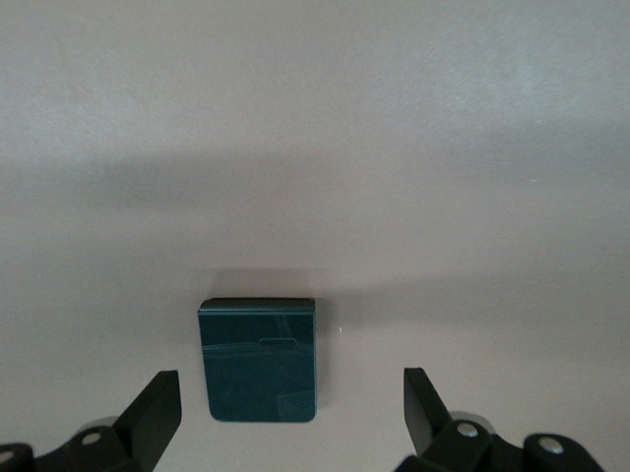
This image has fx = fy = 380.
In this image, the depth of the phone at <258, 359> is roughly 9.2 inches.
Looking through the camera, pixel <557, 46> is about 7.7 inches away.
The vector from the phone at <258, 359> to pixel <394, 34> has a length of 7.9 inches.
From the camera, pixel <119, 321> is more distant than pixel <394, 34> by 2.0 inches.
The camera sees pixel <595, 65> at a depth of 7.8 inches.
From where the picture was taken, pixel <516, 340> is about 9.6 inches away.
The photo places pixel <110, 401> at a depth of 10.5 inches.
